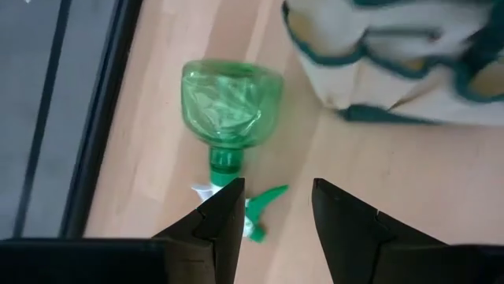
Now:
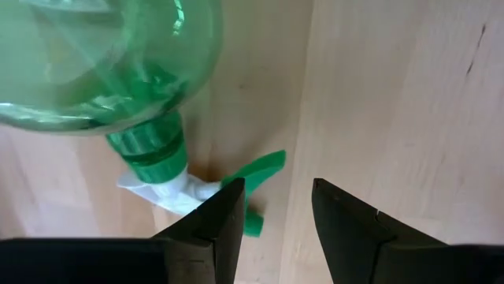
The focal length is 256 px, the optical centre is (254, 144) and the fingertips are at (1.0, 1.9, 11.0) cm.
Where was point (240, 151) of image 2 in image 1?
[265, 184]
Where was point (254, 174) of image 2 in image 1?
[266, 195]
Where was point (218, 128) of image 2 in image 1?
[258, 170]
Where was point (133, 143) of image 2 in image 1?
[220, 158]
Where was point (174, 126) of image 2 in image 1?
[240, 158]
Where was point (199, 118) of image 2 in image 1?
[249, 163]
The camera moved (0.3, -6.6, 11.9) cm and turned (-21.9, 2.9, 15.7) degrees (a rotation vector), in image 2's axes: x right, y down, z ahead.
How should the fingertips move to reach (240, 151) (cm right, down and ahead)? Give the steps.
Same point in image 1: (265, 184)
Lens distortion: small
Without the rotation = (265, 184) rotated by (21.9, -2.9, -15.7) degrees = (249, 83)
Shift in y = 83 − 151 = -68 px
Pixels from centre = 83 − 144 = -61 px
Depth = (focal length × move down − pixels from centre × move ahead) ÷ shift = (256 × (-6.6) − (-61) × 11.9) ÷ (-68) = (-1689.6 − (-725.9)) ÷ (-68) = -963.7 ÷ (-68) = 14.2 cm
Right of the camera = (x − centre x) × depth ÷ focal length = (240 − 254) × 14.2 ÷ 256 = -0.8 cm
Down from the camera = (y − centre y) × depth ÷ focal length = (151 − 144) × 14.2 ÷ 256 = 0.4 cm
Offset = (right, down, depth) − fingertips = (-0.8, 0.4, 14.2) − (1.0, 1.9, 11.0) = (-1.8, -1.5, 3.2) cm
Between the fingers? no
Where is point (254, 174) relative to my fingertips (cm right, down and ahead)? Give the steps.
Same point in image 1: (266, 195)
Lens distortion: small
Without the rotation = (266, 195) rotated by (21.9, -2.9, -15.7) degrees = (253, 94)
Shift in y = 94 − 174 = -80 px
Pixels from centre = 94 − 144 = -50 px
Depth = (focal length × move down − pixels from centre × move ahead) ÷ shift = (256 × (-6.6) − (-50) × 11.9) ÷ (-80) = (-1689.6 − (-595)) ÷ (-80) = -1094.6 ÷ (-80) = 13.7 cm
Right of the camera = (x − centre x) × depth ÷ focal length = (254 − 254) × 13.7 ÷ 256 = 0.0 cm
Down from the camera = (y − centre y) × depth ÷ focal length = (174 − 144) × 13.7 ÷ 256 = 1.6 cm
Offset = (right, down, depth) − fingertips = (0.0, 1.6, 13.7) − (1.0, 1.9, 11.0) = (-1.0, -0.3, 2.7) cm
Between the fingers? no
